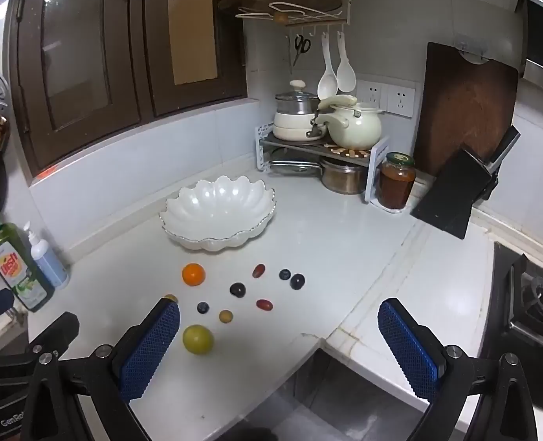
The real-world distance between the point at (376,389) and the point at (215,42) is approximately 40.7 inches.
In the real scene, the point at (302,412) and the point at (101,64) are separated by 55.7 inches, point to point.
When the point at (215,42) and the point at (376,389) are compared by camera distance, the farther is the point at (215,42).
Comparing how far the point at (389,248) and the point at (302,412) are from the camera, the farther is the point at (302,412).
The camera's distance to the point at (228,221) is greater than its distance to the point at (89,337) by 10.9 inches.
The scene depth at the point at (101,64) is 16.9 inches.
